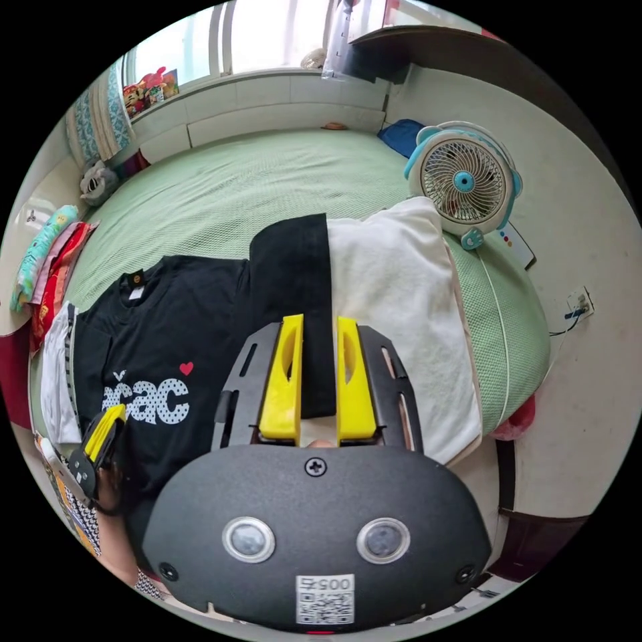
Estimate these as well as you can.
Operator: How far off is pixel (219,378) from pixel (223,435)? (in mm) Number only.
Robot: 196
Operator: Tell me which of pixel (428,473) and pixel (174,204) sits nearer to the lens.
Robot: pixel (428,473)
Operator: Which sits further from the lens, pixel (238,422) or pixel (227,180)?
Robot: pixel (227,180)
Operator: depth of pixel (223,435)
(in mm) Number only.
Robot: 55
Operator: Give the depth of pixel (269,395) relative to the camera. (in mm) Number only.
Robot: 70
